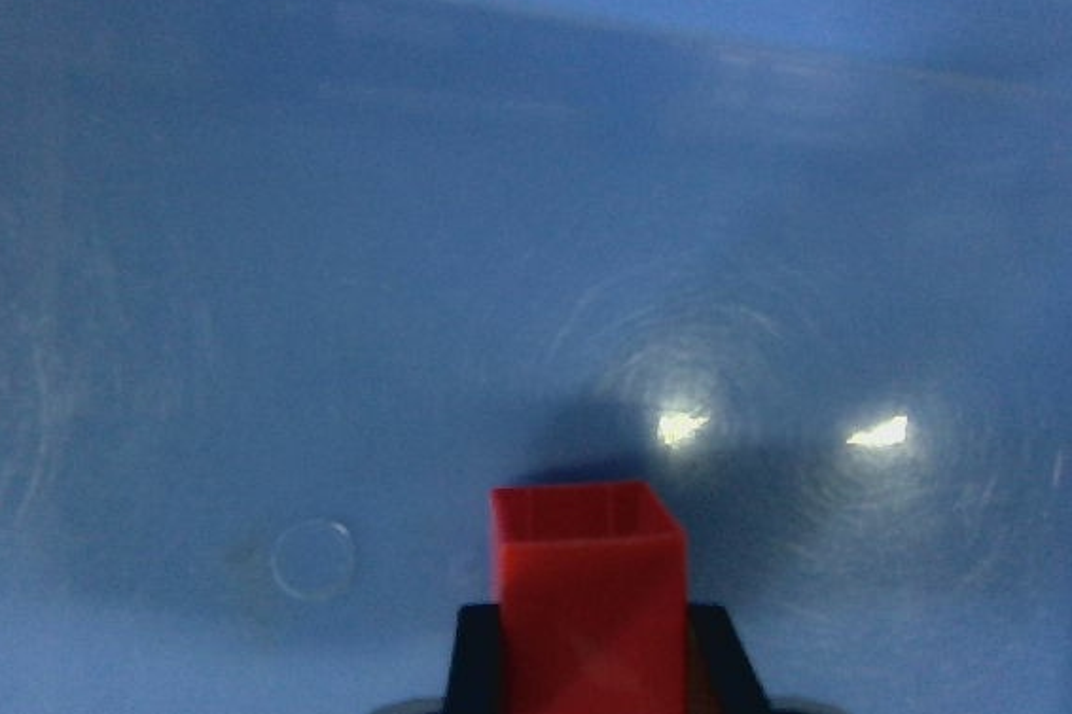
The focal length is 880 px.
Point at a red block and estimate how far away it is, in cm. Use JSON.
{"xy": [589, 555], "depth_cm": 14.4}
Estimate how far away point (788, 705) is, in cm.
12.3
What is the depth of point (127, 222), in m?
0.16
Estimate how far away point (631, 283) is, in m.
0.17
